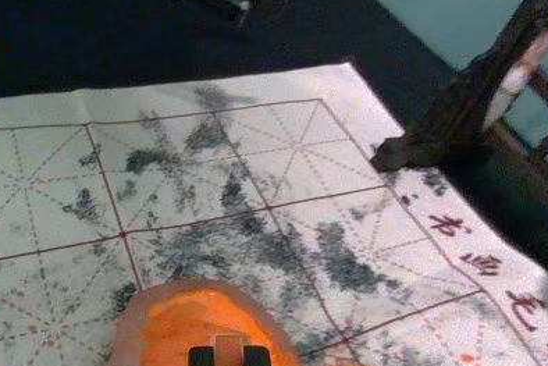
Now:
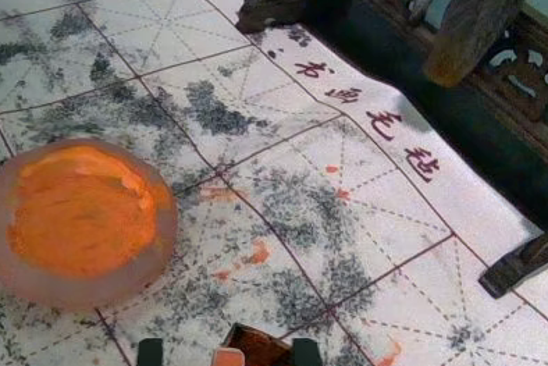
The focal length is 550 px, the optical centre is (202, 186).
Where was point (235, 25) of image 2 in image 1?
[370, 161]
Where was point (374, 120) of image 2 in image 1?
[516, 303]
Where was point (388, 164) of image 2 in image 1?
[529, 361]
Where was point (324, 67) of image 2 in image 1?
[460, 224]
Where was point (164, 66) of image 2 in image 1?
[296, 199]
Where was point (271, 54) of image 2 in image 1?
[405, 200]
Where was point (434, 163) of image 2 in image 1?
out of view
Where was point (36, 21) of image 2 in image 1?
[173, 127]
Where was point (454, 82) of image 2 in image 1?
out of view
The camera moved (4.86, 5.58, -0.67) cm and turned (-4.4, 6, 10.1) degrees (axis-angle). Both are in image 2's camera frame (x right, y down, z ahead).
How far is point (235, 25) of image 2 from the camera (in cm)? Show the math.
Same point in image 1: (370, 161)
Lens distortion: small
With the camera's turn undone = (370, 161) rotated by (4.4, -6, -10.1) degrees = (300, 96)
Parallax in y = 96 - 25 = 71 px
Pixels from centre = 96 - 186 = -90 px
Depth = (focal length * move down - pixels from centre * move ahead) / parallax = (550 * 5.58 - (-90) * (-0.67)) / 71 = (3069 - 60.3) / 71 = 3008.7 / 71 = 42.4 cm
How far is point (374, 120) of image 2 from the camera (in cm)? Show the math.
Same point in image 1: (516, 303)
Lens distortion: small
With the camera's turn undone = (516, 303) rotated by (4.4, -6, -10.1) degrees = (452, 206)
Parallax in y = 206 - 120 = 86 px
Pixels from centre = 206 - 186 = 20 px
Depth = (focal length * move down - pixels from centre * move ahead) / parallax = (550 * 5.58 - 20 * (-0.67)) / 86 = (3069 - (-13.4)) / 86 = 3082.4 / 86 = 35.8 cm
